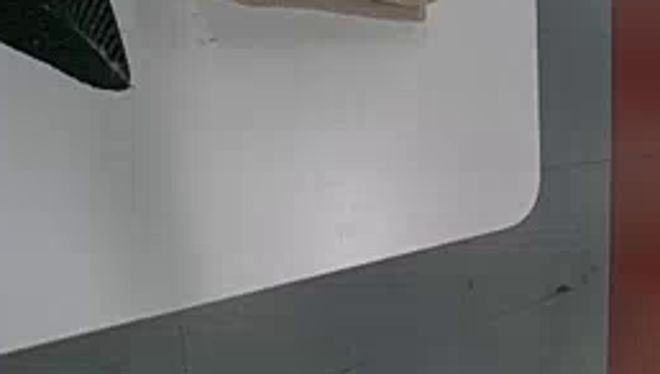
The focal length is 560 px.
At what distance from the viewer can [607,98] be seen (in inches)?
74.74

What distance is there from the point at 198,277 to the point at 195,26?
12.8cm

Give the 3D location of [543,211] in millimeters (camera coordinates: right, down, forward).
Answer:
(675, 78, 1725)

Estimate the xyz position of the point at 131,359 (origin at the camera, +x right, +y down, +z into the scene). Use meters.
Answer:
(-0.381, 0.334, 1.061)

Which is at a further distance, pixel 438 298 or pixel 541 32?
pixel 541 32

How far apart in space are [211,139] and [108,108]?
5.1cm

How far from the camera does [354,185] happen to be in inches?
13.61

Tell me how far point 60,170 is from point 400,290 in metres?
1.230

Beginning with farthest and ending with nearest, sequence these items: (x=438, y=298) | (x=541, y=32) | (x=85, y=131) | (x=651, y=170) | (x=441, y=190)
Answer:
(x=651, y=170), (x=541, y=32), (x=438, y=298), (x=441, y=190), (x=85, y=131)

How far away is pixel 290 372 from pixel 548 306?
37.63 inches

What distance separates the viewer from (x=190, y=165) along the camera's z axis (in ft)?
0.948

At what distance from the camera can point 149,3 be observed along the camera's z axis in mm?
276

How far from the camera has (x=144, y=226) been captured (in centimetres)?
27.7

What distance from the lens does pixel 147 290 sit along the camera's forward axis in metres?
0.279

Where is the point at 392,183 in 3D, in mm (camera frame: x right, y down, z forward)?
(41, -2, 362)

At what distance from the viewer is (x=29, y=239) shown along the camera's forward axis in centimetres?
25.0

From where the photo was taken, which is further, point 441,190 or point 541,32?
point 541,32

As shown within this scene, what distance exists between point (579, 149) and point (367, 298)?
951 millimetres

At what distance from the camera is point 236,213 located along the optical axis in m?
0.303

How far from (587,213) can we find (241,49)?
1.818 metres

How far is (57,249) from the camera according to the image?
256mm

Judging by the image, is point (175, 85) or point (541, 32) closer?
point (175, 85)

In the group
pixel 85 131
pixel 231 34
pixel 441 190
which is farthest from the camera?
pixel 441 190
